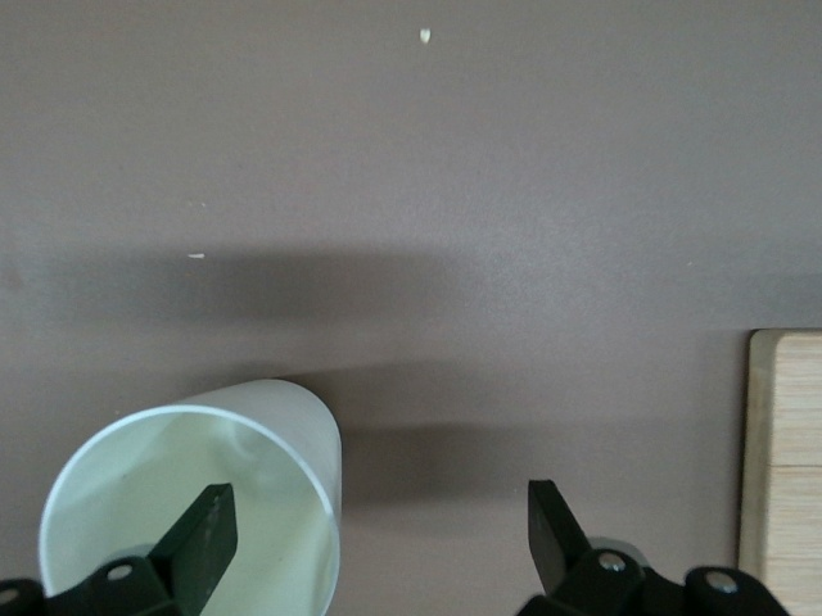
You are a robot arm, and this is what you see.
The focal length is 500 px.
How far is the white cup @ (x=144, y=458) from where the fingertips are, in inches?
3.0 in

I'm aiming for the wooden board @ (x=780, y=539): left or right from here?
right

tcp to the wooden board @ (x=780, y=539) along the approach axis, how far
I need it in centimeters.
2.6 cm

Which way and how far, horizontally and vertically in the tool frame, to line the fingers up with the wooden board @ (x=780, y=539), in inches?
right: 6.1 in, then down: 1.4 in

